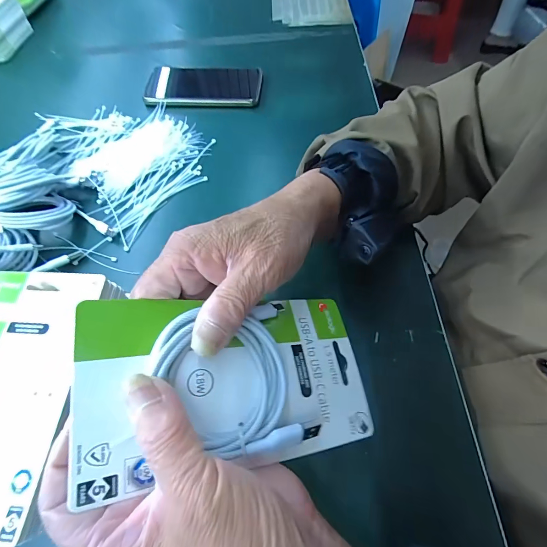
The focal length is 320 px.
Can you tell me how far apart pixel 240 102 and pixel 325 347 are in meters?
0.36

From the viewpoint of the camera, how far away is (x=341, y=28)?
0.51m

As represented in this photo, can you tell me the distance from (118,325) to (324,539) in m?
0.15

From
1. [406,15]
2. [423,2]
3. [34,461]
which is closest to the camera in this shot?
[34,461]

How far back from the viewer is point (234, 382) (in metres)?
0.19

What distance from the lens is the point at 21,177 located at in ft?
1.16

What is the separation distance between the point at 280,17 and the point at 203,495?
0.67m

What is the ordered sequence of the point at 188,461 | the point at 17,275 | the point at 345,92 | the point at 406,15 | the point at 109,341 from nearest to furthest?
1. the point at 188,461
2. the point at 109,341
3. the point at 17,275
4. the point at 345,92
5. the point at 406,15

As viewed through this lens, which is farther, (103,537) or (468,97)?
(468,97)

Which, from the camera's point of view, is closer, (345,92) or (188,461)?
(188,461)

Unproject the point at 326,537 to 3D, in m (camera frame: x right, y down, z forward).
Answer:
(0.026, 0.129, 0.156)

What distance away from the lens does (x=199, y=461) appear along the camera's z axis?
138 mm

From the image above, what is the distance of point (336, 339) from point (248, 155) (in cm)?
28.1

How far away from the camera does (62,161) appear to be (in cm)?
39.2

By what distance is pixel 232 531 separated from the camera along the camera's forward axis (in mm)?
125

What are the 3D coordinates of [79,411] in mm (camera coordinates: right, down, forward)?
(-94, 66, 152)

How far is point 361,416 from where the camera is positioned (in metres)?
0.22

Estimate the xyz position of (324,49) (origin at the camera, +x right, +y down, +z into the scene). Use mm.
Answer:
(79, -351, 504)

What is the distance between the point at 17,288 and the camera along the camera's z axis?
0.26 metres

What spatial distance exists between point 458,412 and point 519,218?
16.9 cm

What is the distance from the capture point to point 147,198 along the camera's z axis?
1.211 ft

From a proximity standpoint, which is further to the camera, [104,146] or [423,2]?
[423,2]

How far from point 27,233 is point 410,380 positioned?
1.282 feet
